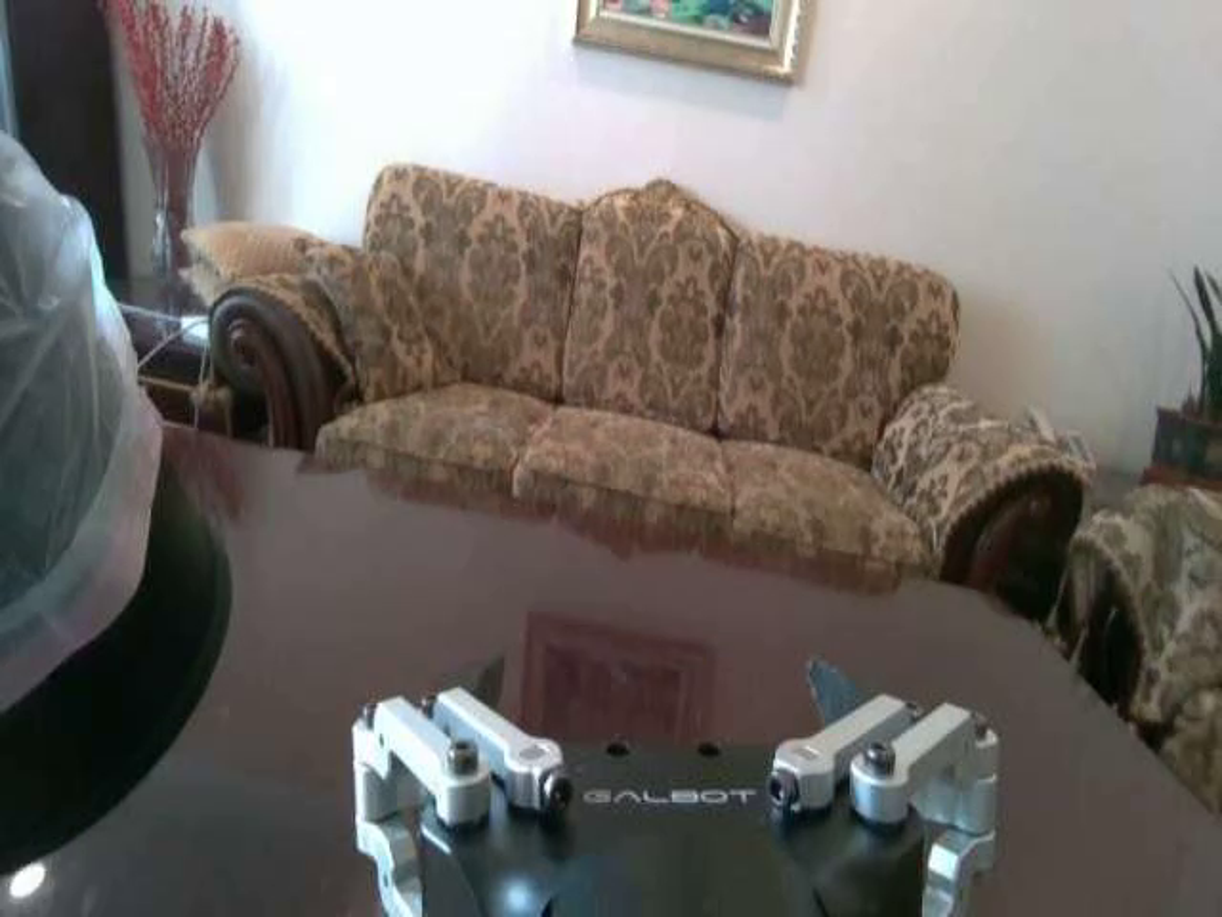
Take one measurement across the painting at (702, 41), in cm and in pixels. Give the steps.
Physical size ≈ 80.0 cm
Opposite edges: (577, 41), (799, 41)
Size in the image = 799 - 577 = 222 px
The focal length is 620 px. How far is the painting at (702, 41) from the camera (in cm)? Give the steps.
Depth = focal length * physical size / size in the image = 620 * 80.0 / 222 = 223.4 cm
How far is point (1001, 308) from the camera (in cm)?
232.3
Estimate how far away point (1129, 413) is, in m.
2.347
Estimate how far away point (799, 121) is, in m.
2.274
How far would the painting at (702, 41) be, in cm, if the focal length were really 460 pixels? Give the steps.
Depth = focal length * physical size / size in the image = 460 * 80.0 / 222 = 165.8 cm
